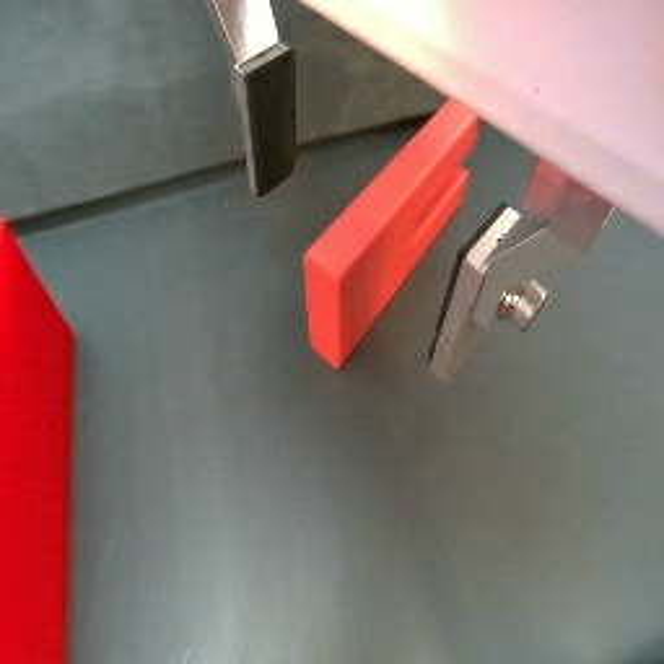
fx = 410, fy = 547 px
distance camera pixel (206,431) About 15.2 cm.
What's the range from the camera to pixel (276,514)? About 13.7 cm from the camera.
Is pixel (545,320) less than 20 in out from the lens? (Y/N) Y.
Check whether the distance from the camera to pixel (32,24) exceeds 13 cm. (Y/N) Y.
